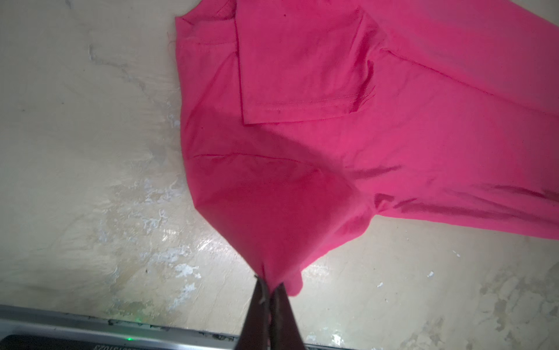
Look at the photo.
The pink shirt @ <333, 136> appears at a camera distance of 226 mm.
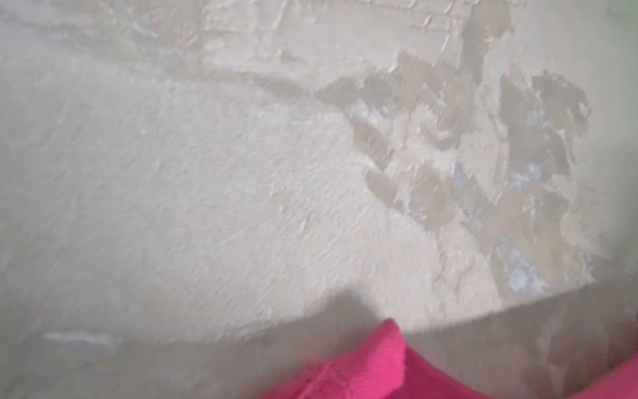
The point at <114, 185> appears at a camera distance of 117 mm.
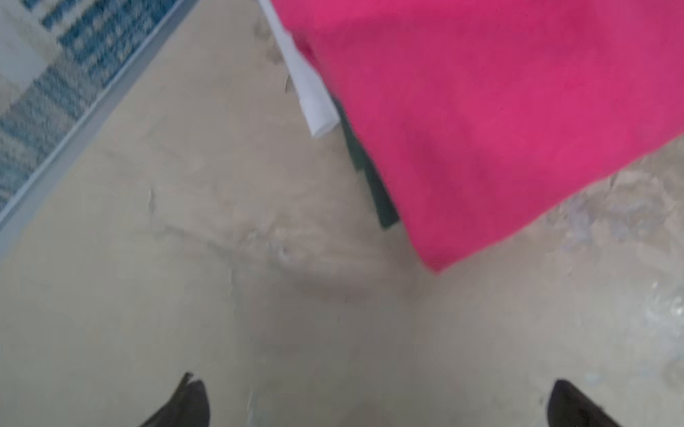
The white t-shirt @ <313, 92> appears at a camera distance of 196 mm.
